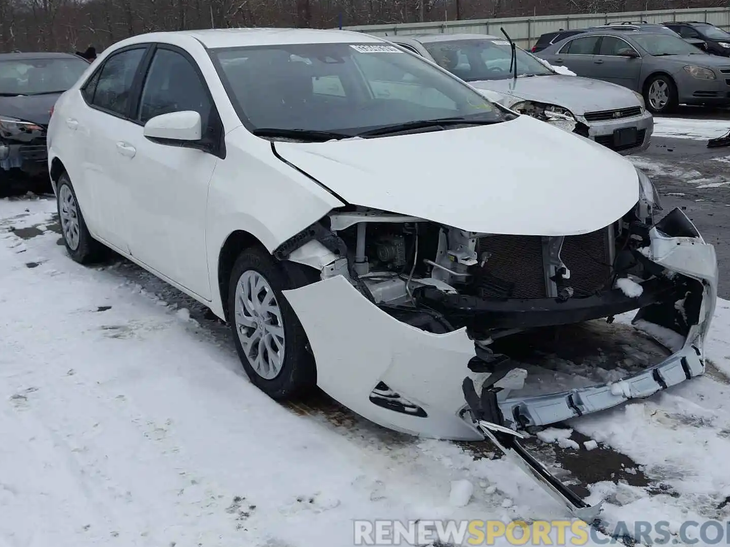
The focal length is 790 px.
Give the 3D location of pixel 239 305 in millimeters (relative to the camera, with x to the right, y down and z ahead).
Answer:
(-617, 159, 3888)

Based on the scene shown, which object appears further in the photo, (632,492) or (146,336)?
(146,336)

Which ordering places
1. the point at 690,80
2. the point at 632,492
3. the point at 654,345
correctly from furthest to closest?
the point at 690,80, the point at 654,345, the point at 632,492

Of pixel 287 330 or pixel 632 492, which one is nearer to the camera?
pixel 632 492

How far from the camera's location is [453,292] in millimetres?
3300

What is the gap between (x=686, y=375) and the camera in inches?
145

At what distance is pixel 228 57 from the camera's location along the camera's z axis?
4394mm

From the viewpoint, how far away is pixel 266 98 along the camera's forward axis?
4.17m

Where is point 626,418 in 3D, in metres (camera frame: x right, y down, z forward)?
(1.15, 0.64, 3.48)

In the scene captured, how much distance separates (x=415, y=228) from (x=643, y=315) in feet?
5.15

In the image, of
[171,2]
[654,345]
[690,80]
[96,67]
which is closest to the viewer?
[654,345]

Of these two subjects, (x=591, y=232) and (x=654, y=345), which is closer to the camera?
(x=591, y=232)

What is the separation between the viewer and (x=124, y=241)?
16.8 ft

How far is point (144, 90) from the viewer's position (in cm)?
491

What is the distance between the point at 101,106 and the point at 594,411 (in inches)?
153

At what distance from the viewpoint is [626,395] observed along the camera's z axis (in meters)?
3.46

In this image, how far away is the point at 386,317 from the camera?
3089 millimetres

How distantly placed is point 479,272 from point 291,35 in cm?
228

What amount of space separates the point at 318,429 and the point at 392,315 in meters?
0.69

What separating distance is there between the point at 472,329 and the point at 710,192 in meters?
5.70

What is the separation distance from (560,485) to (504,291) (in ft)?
2.90

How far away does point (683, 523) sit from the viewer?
9.14 ft

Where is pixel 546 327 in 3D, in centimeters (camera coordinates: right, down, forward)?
(88, 26, 385)
